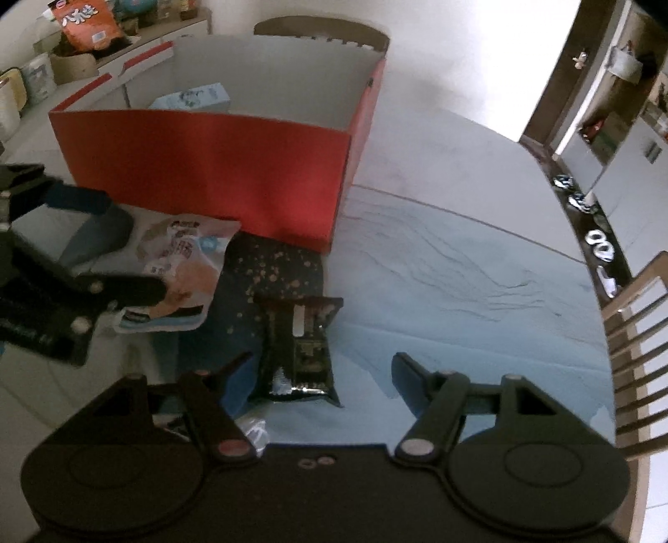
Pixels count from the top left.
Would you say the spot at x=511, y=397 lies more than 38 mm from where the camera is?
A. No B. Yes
B. Yes
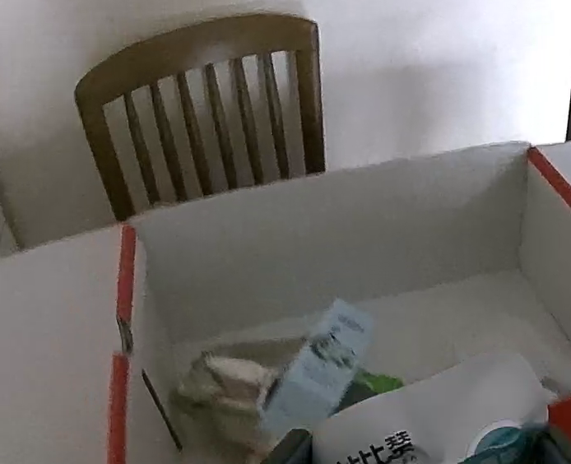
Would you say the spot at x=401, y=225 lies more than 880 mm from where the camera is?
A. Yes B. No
B. No
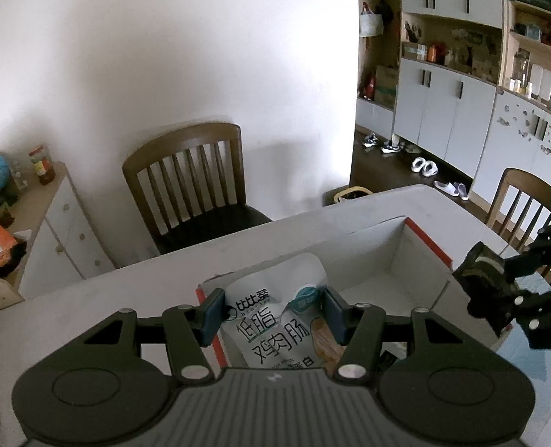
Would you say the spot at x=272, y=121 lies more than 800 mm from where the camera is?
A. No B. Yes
B. Yes
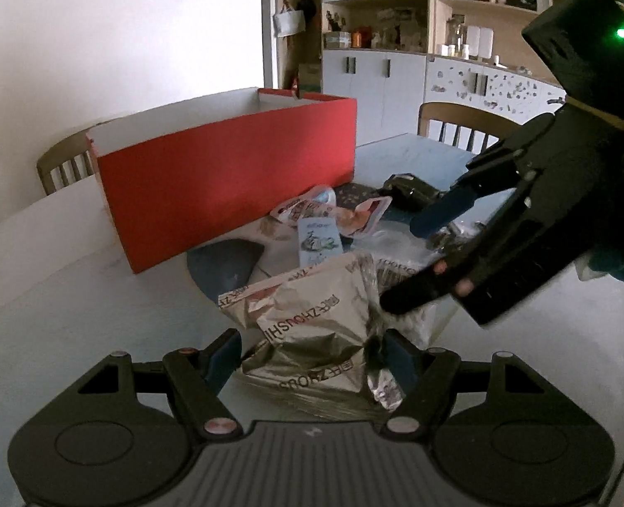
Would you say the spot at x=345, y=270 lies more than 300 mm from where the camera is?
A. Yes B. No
B. No
